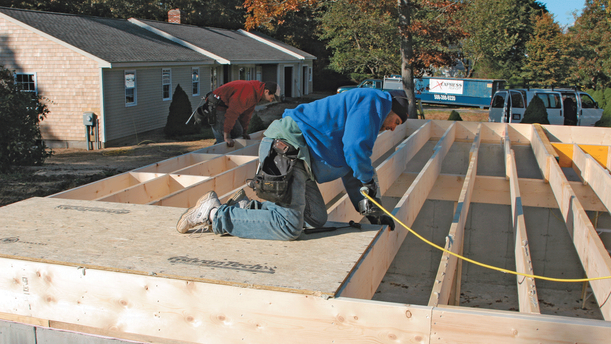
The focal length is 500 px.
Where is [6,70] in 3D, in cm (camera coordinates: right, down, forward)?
(-702, -238, 1187)

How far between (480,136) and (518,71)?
24734 mm

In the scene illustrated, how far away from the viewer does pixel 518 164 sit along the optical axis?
34.1 ft

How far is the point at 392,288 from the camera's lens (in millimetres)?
8359

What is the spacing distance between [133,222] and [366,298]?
6.38ft

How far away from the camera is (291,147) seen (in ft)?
12.0

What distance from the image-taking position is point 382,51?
33219 millimetres

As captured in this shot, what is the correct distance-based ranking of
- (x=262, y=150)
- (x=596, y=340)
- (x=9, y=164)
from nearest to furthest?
(x=596, y=340)
(x=262, y=150)
(x=9, y=164)

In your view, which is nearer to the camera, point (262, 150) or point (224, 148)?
point (262, 150)

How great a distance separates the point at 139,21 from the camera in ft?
72.2

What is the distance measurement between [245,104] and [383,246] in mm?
4649

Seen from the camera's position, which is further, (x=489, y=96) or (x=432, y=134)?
(x=489, y=96)

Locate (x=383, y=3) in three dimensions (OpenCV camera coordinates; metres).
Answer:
(2.93, -6.34, 19.05)

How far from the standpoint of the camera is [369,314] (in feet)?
8.87

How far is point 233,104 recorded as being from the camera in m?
7.92

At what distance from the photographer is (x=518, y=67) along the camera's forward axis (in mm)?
33469

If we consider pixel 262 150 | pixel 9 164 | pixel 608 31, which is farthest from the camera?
pixel 608 31

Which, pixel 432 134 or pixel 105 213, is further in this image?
pixel 432 134

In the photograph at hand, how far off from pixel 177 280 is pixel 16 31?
1518cm

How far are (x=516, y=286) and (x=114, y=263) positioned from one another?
7.17m

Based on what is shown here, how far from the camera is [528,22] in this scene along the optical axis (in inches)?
1312

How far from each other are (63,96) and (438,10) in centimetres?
1416

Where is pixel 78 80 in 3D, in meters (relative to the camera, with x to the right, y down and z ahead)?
(-6.71, -2.70, 14.88)
